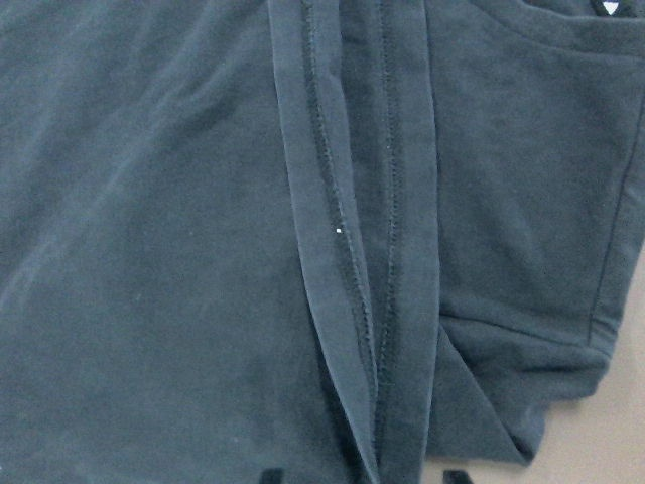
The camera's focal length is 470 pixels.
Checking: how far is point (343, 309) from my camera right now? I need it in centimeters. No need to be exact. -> 20 centimeters
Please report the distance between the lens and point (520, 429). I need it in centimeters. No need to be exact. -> 19 centimeters
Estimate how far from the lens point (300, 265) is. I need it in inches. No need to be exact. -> 8 inches
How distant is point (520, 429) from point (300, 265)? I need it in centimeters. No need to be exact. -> 11 centimeters
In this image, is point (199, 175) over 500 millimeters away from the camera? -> no
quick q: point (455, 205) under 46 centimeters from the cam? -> yes
